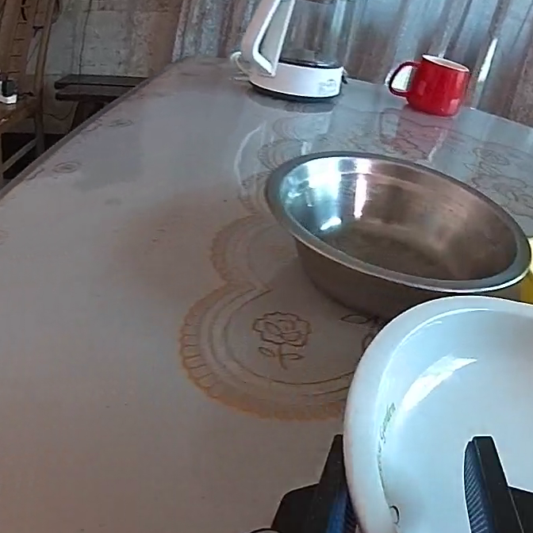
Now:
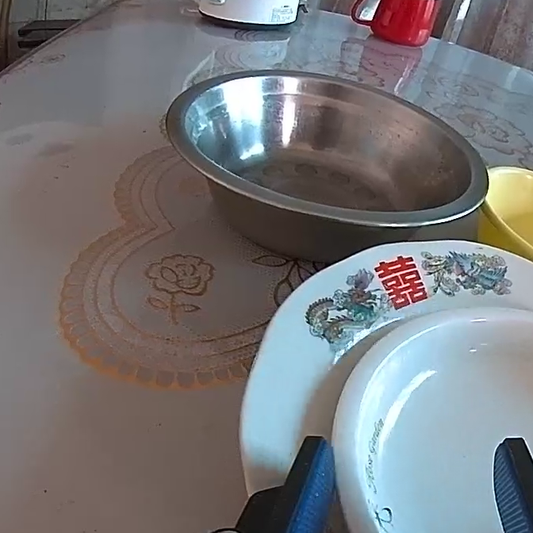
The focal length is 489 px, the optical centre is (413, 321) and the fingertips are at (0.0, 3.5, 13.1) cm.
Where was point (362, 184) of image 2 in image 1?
[420, 252]
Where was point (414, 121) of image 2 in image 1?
[466, 199]
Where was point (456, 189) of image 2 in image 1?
[504, 260]
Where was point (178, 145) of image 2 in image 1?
[273, 216]
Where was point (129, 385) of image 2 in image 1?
[253, 417]
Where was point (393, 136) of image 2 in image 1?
[447, 211]
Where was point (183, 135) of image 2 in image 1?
[280, 208]
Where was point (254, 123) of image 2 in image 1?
[332, 198]
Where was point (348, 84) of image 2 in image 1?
[411, 166]
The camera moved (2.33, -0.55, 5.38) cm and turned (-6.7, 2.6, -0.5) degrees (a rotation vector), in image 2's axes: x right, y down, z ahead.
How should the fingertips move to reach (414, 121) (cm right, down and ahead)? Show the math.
In image 1: (466, 199)
Lens distortion: significant, but it mostly cancels in the depth
With the camera's turn undone = (466, 199) rotated by (6.7, -2.6, 0.5) degrees = (447, 137)
Parallax in x = 447 − 414 = 33 px
Pixels from centre = 447 − 413 = 34 px
Depth = (focal length × move right − pixels from centre × move ahead) ÷ parallax = (489 × 2.33 − 34 × 5.38) ÷ 33 = (1139.37 − 182.92) ÷ 33 = 956.45 ÷ 33 = 29.0 cm
Right of the camera ≈ 0.1 cm
Down from the camera ≈ -12.6 cm
Offset = (right, down, depth) − fingertips = (0.1, -12.6, 29.0) − (0.0, 3.5, 13.1) = (0.1, -16.1, 15.9) cm
Between the fingers? no
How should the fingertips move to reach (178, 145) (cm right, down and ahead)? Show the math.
In image 1: (273, 216)
Lens distortion: too large to triangulate
Depth by eye ≈ 18.8 cm
Right of the camera ≈ -10.4 cm
Down from the camera ≈ -7.8 cm
Offset = (right, down, depth) − fingertips = (-10.4, -7.8, 18.8) − (0.0, 3.5, 13.1) = (-10.4, -11.3, 5.7) cm
Between the fingers? no
